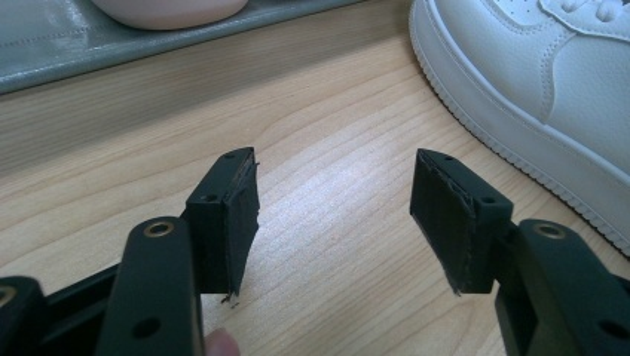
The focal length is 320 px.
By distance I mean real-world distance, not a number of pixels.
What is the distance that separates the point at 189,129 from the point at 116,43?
6.5 cm

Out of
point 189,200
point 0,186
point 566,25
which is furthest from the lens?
point 566,25

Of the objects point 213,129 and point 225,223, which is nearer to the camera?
point 225,223

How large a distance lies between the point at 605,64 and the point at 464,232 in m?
0.14

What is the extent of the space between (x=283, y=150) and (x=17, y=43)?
5.59 inches

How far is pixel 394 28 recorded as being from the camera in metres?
0.24

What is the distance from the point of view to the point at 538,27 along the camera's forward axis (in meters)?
0.17

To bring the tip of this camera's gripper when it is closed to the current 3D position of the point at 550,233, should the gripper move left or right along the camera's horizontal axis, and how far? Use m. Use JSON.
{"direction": "right", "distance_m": 0.047}

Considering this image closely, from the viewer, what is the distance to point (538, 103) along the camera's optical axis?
170 mm

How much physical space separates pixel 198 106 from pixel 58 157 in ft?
0.21

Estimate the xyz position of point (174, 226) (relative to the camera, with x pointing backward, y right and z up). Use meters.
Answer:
(-0.074, -0.032, -0.011)

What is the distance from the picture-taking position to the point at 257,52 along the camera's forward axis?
0.20 metres

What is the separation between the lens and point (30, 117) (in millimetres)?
146

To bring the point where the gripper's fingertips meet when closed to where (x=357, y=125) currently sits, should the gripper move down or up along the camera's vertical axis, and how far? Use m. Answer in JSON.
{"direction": "up", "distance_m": 0.026}

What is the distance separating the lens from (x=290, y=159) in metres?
0.17

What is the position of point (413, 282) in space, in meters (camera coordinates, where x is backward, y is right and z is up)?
(-0.145, 0.045, -0.047)

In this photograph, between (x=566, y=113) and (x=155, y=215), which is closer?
(x=155, y=215)

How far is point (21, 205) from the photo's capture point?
0.13 metres

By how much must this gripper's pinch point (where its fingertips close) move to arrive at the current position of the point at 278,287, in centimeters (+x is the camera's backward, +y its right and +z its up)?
(-2.5, -2.0, -4.9)

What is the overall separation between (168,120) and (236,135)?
0.113 ft

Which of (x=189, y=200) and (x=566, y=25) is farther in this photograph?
(x=566, y=25)

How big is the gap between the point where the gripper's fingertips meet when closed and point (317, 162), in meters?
0.06

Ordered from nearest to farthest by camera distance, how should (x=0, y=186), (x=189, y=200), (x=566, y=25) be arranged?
(x=189, y=200)
(x=0, y=186)
(x=566, y=25)

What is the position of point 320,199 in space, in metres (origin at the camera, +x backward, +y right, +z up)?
(-0.157, 0.002, -0.010)

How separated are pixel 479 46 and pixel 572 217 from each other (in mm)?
113

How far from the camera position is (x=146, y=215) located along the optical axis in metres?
0.14

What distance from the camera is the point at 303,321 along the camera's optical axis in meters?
0.13
